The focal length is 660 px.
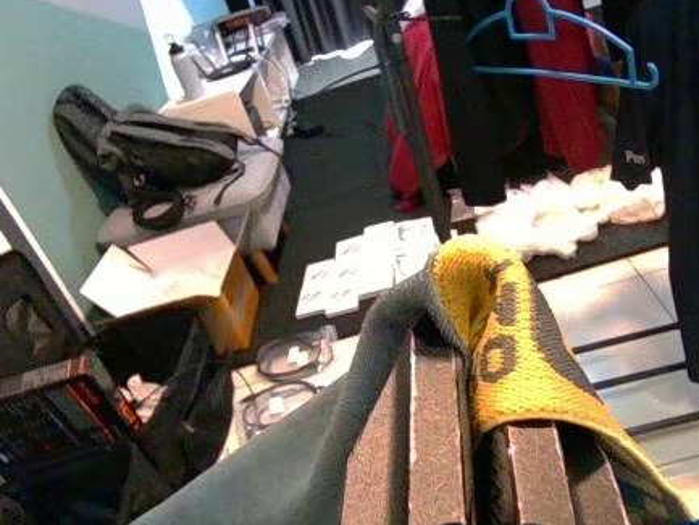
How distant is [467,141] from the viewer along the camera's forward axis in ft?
2.94

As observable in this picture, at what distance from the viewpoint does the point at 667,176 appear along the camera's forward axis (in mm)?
857

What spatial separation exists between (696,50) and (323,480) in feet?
2.83

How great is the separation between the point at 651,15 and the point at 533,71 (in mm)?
176

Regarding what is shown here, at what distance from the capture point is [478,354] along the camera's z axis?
8.8 cm

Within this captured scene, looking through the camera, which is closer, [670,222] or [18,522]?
[670,222]

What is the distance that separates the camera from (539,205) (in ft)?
5.23

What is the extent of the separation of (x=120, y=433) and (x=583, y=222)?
3.596 feet

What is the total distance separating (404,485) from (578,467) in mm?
20

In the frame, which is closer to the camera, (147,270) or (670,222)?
(670,222)

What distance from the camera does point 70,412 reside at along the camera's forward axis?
119.6 cm

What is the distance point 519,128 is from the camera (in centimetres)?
87.6

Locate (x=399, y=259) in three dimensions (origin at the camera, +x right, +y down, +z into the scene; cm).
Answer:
(13.7, -1.1, 178.2)

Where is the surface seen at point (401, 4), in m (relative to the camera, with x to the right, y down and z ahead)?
(0.058, -0.293, 0.726)

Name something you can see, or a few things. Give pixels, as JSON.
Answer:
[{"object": "yellow lettered band", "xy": [498, 315]}]

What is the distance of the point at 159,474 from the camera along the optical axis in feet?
3.99

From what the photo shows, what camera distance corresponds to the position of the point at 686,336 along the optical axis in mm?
934

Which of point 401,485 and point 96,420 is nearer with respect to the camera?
point 401,485
